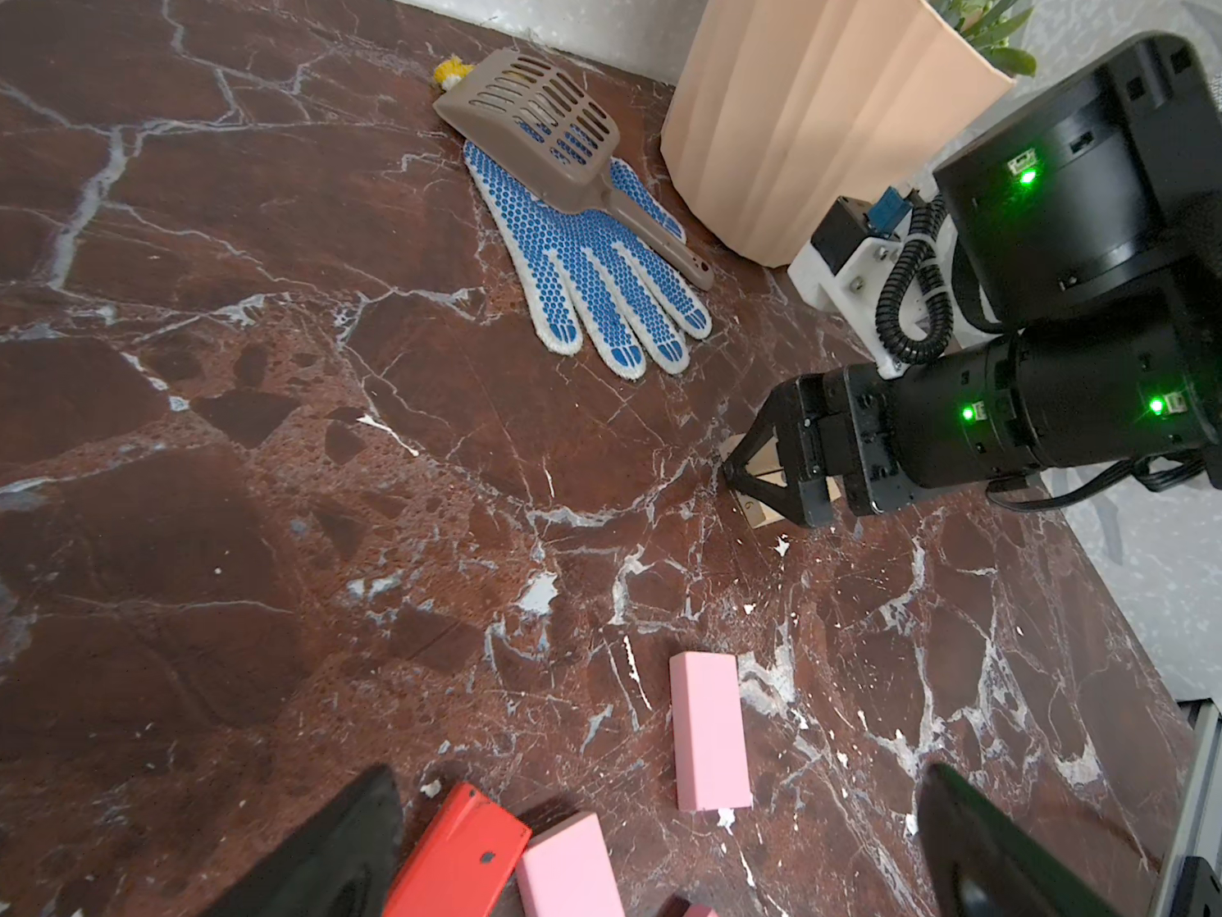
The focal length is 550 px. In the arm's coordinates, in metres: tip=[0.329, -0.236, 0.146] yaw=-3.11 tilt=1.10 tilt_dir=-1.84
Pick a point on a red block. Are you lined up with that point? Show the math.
Red block: pixel (462, 861)
Spot straight below the gripper: (472, 823)
Error right in the image ~ -0.001 m
Error up in the image ~ -0.010 m
Image right, in the arm's axes = (cos(yaw), sin(yaw)) = (cos(-3.11), sin(-3.11)) = (-1.000, -0.032)
Image up, in the arm's axes = (-sin(yaw), cos(yaw)) = (0.032, -1.000)
Move = error right * image right + error up * image up = -0.001 * (-1.000, -0.032) + (-0.010) * (0.032, -1.000) = (0.001, 0.010) m
Goal = tip + move = (0.329, -0.236) + (0.001, 0.010) = (0.330, -0.226) m
Distance to move = sqrt(0.001**2 + 0.010**2) = 0.010 m
Lined up (within 0.02 m)? 0.010 < 0.02, so yes
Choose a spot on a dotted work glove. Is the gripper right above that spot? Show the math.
Dotted work glove: pixel (589, 270)
Spot straight below the gripper: (472, 823)
Error right in the image ~ 0.024 m
Error up in the image ~ 0.269 m
Image right, in the arm's axes = (cos(yaw), sin(yaw)) = (cos(-3.11), sin(-3.11)) = (-1.000, -0.032)
Image up, in the arm's axes = (-sin(yaw), cos(yaw)) = (0.032, -1.000)
Move = error right * image right + error up * image up = 0.024 * (-1.000, -0.032) + 0.269 * (0.032, -1.000) = (-0.015, -0.270) m
Goal = tip + move = (0.329, -0.236) + (-0.015, -0.270) = (0.314, -0.506) m
Distance to move = sqrt((-0.015)**2 + (-0.270)**2) = 0.270 m
Lined up (within 0.02 m)? 0.270 >= 0.02, so no
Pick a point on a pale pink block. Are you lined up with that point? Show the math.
Pale pink block: pixel (572, 902)
Spot straight below the gripper: (472, 823)
Error right in the image ~ 0.037 m
Error up in the image ~ -0.022 m
Image right, in the arm's axes = (cos(yaw), sin(yaw)) = (cos(-3.11), sin(-3.11)) = (-1.000, -0.032)
Image up, in the arm's axes = (-sin(yaw), cos(yaw)) = (0.032, -1.000)
Move = error right * image right + error up * image up = 0.037 * (-1.000, -0.032) + (-0.022) * (0.032, -1.000) = (-0.038, 0.021) m
Goal = tip + move = (0.329, -0.236) + (-0.038, 0.021) = (0.291, -0.215) m
Distance to move = sqrt((-0.038)**2 + 0.021**2) = 0.043 m
Lined up (within 0.02 m)? 0.043 >= 0.02, so no
